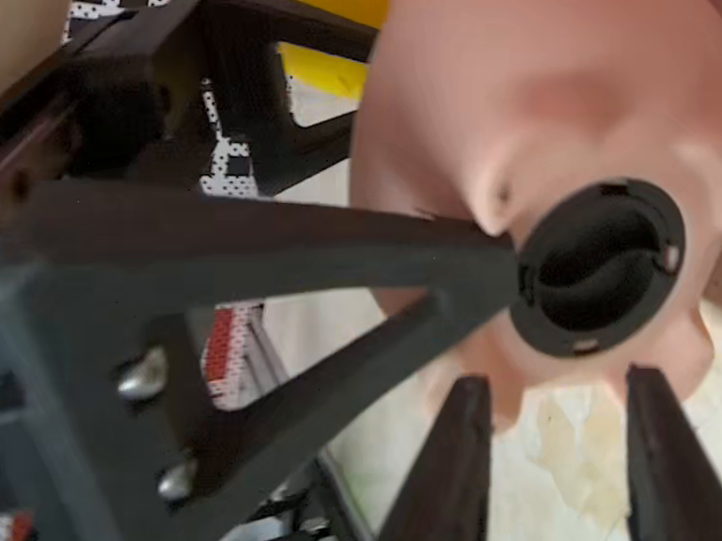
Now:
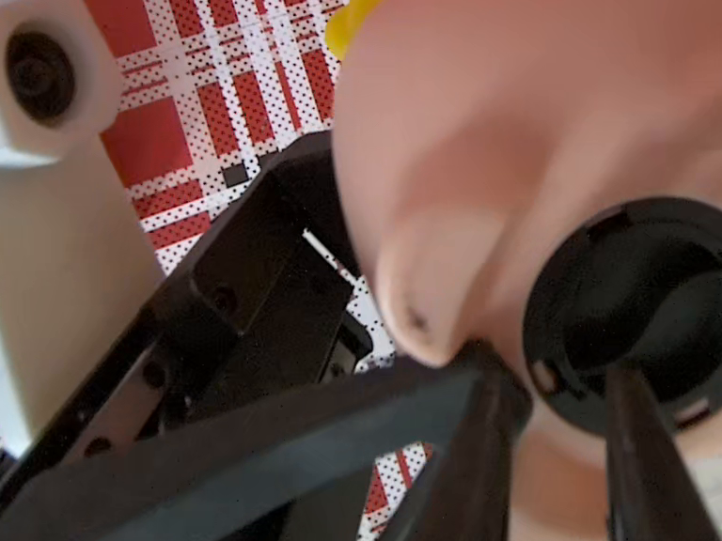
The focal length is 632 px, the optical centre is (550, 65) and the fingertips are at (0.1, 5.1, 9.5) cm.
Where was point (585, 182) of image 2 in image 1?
[621, 152]
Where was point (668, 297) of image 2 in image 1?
[614, 257]
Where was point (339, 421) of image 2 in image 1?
[393, 246]
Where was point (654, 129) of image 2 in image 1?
[676, 138]
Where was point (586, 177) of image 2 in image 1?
[623, 148]
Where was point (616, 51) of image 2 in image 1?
[676, 78]
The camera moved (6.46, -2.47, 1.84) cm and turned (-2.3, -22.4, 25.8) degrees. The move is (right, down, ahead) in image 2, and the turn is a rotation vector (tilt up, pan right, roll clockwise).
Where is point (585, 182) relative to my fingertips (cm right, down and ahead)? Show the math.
Match in image 1: (621, 152)
Lens distortion: small
Without the rotation = (621, 152) rotated by (2.3, 22.4, -25.8) degrees = (919, 32)
Parallax in x = 919 - 585 = 334 px
Pixels from centre = 919 - 550 = 369 px
Depth = (focal length * move right - pixels from centre * move ahead) / parallax = (632 * 6.46 - 369 * 1.84) / 334 = (4082.72 - 678.96) / 334 = 3403.76 / 334 = 10.2 cm
Right of the camera = (x - centre x) * depth / focal length = (585 - 550) * 10.2 / 632 = 0.6 cm
Down from the camera = (y - centre y) * depth / focal length = (182 - 65) * 10.2 / 632 = 1.9 cm
From the fingertips = (right, down, depth) - fingertips = (0.6, 1.9, 10.2) - (0.1, 5.1, 9.5) = (0.5, -3.2, 0.7) cm
If I closed now, would that point be between the fingertips? no
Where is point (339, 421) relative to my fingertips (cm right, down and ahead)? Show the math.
Match in image 1: (393, 246)
Lens distortion: small
Without the rotation = (393, 246) rotated by (2.3, 22.4, -25.8) degrees = (724, 215)
Parallax in x = 724 - 339 = 385 px
Pixels from centre = 724 - 550 = 174 px
Depth = (focal length * move right - pixels from centre * move ahead) / parallax = (632 * 6.46 - 174 * 1.84) / 385 = (4082.72 - 320.16) / 385 = 3762.56 / 385 = 9.8 cm
Right of the camera: about -3.3 cm
Down from the camera: about 5.1 cm
From the fingertips = (right, down, depth) - fingertips = (-3.3, 5.1, 9.8) - (0.1, 5.1, 9.5) = (-3.4, 0.0, 0.3) cm
If I closed now, would that point be between the fingertips? maybe
